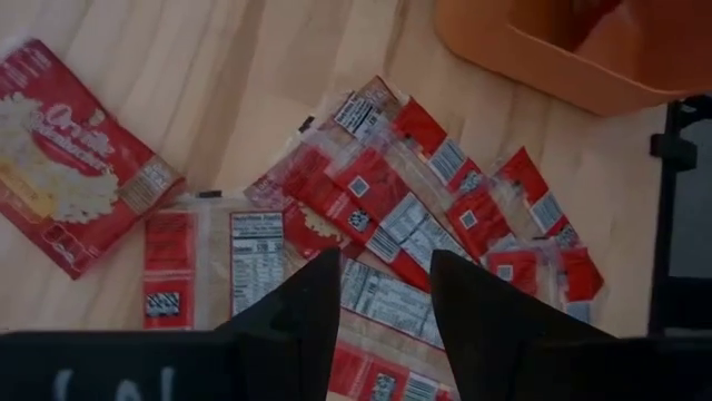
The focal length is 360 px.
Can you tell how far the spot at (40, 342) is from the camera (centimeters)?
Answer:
About 3.4 cm
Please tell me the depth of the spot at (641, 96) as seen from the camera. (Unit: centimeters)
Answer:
About 33.0 cm
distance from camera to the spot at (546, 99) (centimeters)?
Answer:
About 38.5 cm
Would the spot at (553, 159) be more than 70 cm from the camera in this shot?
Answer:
No
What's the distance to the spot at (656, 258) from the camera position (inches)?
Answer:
About 15.1 in
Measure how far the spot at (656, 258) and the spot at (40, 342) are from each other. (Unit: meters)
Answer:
About 0.497 m
